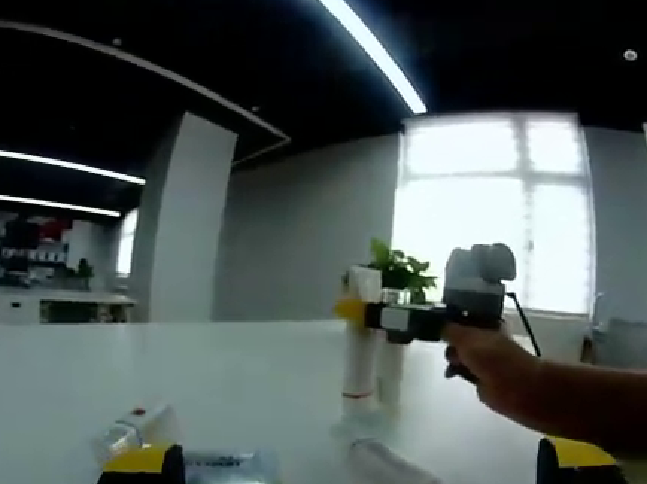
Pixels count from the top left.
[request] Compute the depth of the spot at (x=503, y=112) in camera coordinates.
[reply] Close to 2.39 metres.
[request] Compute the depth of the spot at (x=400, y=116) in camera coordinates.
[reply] Close to 2.91 metres.
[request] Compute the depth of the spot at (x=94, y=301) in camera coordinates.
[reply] Close to 1.94 metres.
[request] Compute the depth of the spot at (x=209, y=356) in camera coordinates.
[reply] Close to 0.61 metres.
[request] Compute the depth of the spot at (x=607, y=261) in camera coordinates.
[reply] Close to 1.69 metres.
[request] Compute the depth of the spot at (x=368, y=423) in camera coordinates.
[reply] Close to 0.33 metres.
